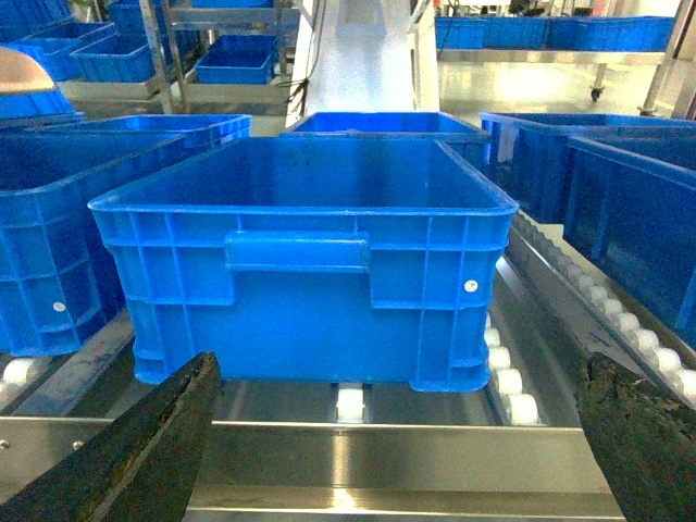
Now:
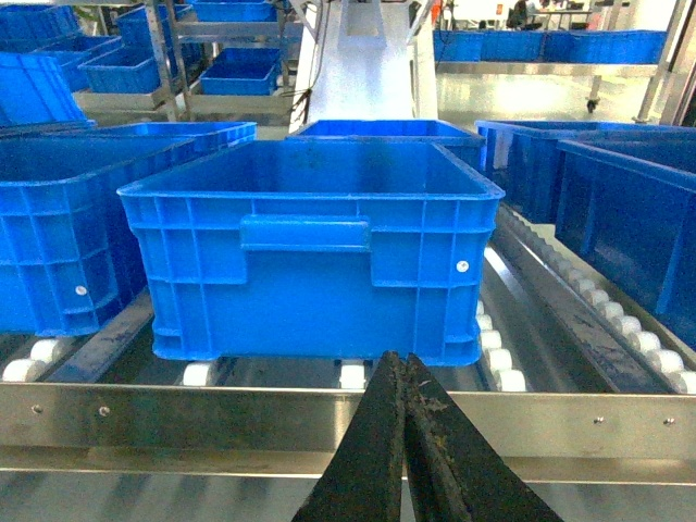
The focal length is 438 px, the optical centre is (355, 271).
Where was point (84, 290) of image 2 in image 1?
[62, 307]
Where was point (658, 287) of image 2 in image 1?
[677, 298]
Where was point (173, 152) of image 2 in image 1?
[161, 151]
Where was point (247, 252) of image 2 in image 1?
[233, 272]
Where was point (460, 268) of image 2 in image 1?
[468, 288]
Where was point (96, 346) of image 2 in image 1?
[71, 370]
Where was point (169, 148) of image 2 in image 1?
[156, 147]
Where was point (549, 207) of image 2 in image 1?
[558, 205]
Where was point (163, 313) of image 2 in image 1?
[144, 335]
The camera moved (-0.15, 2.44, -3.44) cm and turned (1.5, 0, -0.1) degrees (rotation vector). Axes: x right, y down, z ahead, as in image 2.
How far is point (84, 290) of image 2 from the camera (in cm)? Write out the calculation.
Same point in image 1: (62, 307)
Lens distortion: small
With the camera's turn undone = (62, 307) rotated by (-1.5, 0, 0.1) degrees = (61, 318)
Shift in y = 318 − 290 = 28 px
Pixels from centre = 318 − 271 = 47 px
Depth = (focal length × move down − pixels from centre × move ahead) / shift = (438 × 2.44 − 47 × (-3.44)) / 28 = (1068.72 − (-161.68)) / 28 = 1230.4 / 28 = 43.9 cm
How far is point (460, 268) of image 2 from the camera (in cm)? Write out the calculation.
Same point in image 1: (468, 288)
Lens distortion: small
With the camera's turn undone = (468, 288) rotated by (-1.5, 0, 0.1) degrees = (468, 300)
Shift in y = 300 − 268 = 32 px
Pixels from centre = 300 − 271 = 29 px
Depth = (focal length × move down − pixels from centre × move ahead) / shift = (438 × 2.44 − 29 × (-3.44)) / 32 = (1068.72 − (-99.76)) / 32 = 1168.48 / 32 = 36.5 cm
